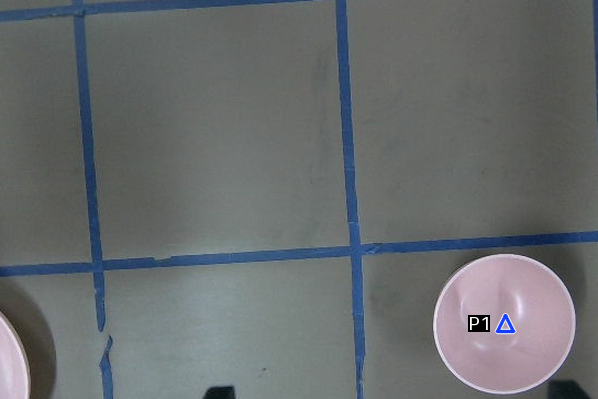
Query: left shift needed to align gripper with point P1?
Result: No
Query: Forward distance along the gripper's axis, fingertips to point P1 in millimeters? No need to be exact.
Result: 312
